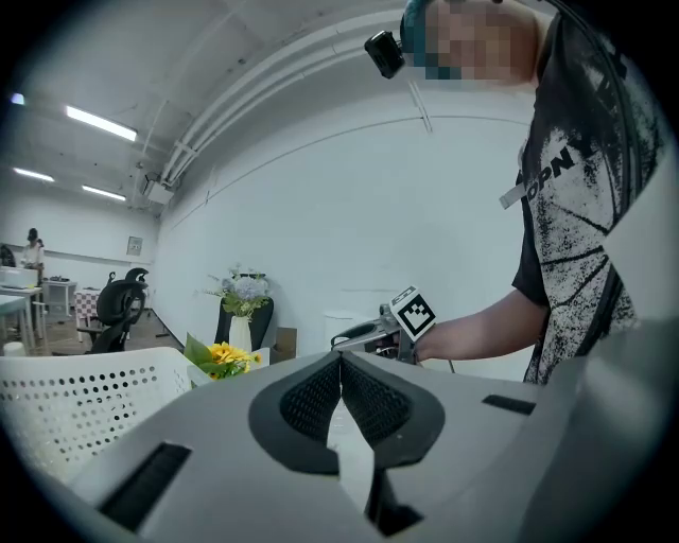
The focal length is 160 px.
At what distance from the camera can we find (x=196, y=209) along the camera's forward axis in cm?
186.5

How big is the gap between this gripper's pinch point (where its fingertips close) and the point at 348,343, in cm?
17.7

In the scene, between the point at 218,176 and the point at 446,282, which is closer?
the point at 446,282

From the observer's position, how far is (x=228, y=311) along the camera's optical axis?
45.0 cm

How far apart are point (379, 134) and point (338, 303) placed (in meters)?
1.116

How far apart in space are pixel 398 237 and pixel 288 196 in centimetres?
83.5

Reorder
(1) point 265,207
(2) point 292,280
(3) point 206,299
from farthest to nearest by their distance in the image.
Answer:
(3) point 206,299 > (1) point 265,207 > (2) point 292,280

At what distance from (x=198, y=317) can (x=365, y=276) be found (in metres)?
2.084

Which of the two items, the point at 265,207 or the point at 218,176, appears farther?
the point at 218,176

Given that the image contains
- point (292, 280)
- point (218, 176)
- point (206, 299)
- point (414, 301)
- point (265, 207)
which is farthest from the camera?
point (218, 176)

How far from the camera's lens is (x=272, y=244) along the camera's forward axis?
110.2cm

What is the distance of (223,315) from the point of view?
1.028 m

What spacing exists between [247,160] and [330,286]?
169.4cm

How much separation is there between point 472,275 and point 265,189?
5.068 feet

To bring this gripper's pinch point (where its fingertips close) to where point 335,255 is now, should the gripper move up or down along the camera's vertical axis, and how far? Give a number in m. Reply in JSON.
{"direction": "up", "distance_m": 0.158}

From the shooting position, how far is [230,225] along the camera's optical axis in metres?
1.365

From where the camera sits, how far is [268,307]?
2.877 feet

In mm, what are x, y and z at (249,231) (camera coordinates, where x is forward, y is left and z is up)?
(1227, 752, 353)

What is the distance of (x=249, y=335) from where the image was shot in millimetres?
483

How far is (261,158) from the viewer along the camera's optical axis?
129.4 cm

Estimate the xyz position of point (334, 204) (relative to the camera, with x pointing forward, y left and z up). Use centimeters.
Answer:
(92.6, 2.8, 42.1)

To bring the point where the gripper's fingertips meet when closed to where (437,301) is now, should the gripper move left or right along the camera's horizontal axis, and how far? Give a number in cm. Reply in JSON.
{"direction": "right", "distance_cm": 44.8}

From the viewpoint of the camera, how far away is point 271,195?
1.163m

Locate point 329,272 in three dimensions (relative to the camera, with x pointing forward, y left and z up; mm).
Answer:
(903, 56, 8)

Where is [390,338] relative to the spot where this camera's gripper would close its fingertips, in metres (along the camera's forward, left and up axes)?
(0.153, -0.082, -0.061)

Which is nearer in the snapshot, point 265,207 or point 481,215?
point 481,215

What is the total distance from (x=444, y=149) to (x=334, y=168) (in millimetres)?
683
